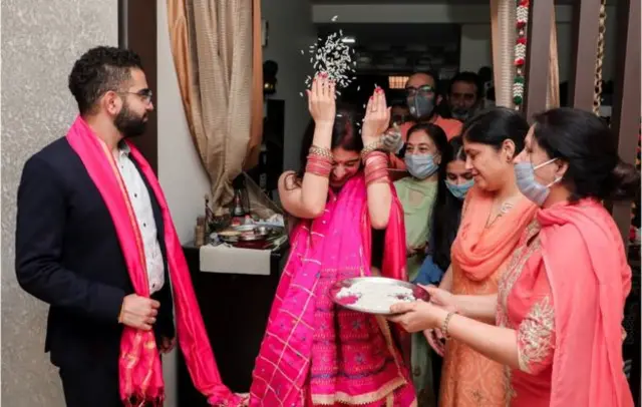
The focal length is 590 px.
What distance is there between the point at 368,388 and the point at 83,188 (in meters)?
0.98

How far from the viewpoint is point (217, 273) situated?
2.73m

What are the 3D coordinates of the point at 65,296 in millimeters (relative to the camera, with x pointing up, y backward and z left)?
(-237, -1505, 653)

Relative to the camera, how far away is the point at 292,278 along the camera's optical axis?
1803 millimetres

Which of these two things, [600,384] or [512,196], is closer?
[600,384]

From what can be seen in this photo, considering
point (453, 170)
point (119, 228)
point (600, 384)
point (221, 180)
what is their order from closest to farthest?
point (600, 384)
point (119, 228)
point (453, 170)
point (221, 180)

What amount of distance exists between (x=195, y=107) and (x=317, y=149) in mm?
1332

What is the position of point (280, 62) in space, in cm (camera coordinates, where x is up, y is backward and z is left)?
(109, -456, 31)

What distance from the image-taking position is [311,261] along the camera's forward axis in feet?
5.78

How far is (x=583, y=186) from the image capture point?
133cm

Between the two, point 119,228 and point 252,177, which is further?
point 252,177

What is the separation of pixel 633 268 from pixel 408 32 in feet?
16.5

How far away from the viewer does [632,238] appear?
8.98 ft

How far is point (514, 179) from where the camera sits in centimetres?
182

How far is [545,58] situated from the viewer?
2029mm

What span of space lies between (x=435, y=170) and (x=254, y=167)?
117 cm

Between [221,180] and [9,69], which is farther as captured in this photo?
[221,180]

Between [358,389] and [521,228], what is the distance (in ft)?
2.22

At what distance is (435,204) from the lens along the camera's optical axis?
8.17 feet

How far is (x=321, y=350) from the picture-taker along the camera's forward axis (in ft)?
5.63

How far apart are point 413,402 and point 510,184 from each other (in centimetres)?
74

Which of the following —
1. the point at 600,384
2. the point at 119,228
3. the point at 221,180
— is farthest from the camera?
the point at 221,180

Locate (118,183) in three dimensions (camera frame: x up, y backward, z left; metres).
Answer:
(0.05, -1.64, 0.56)
